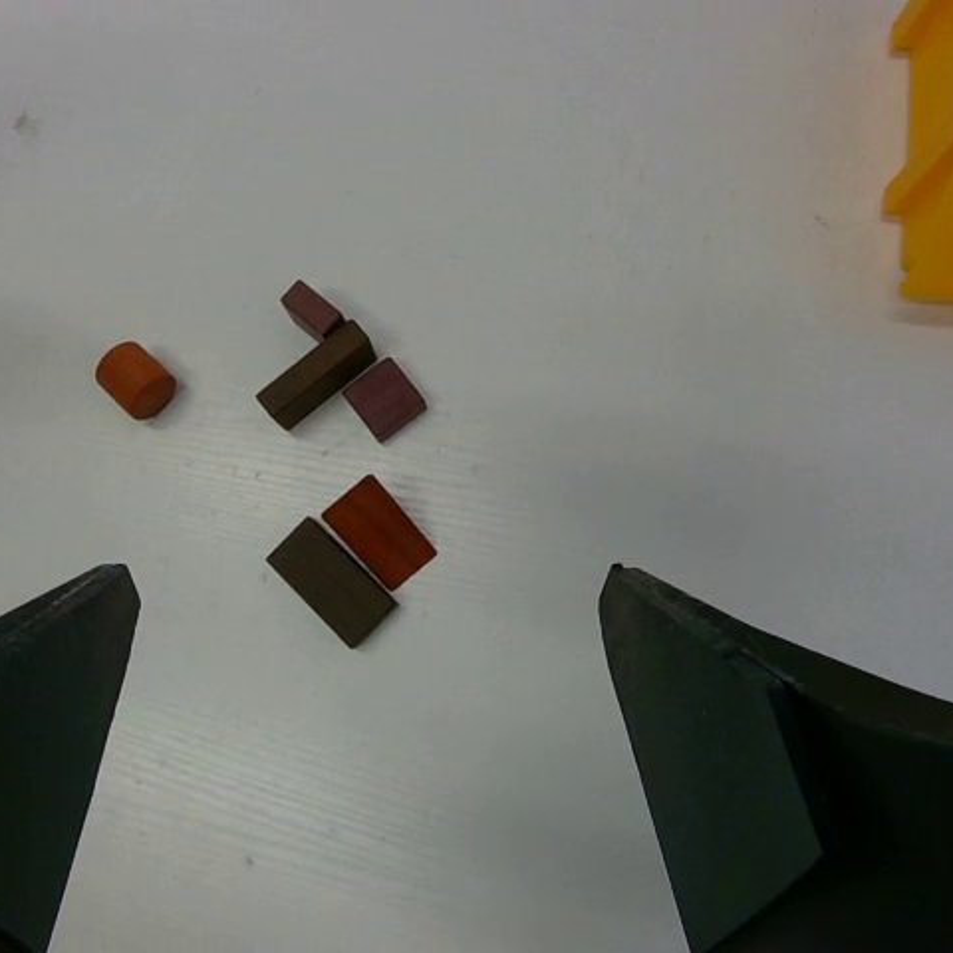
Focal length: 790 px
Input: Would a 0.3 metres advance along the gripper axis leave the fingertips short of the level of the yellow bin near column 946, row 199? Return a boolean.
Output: false
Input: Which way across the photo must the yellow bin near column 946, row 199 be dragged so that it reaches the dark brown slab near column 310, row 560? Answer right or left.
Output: left
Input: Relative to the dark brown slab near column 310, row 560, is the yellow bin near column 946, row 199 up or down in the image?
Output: up
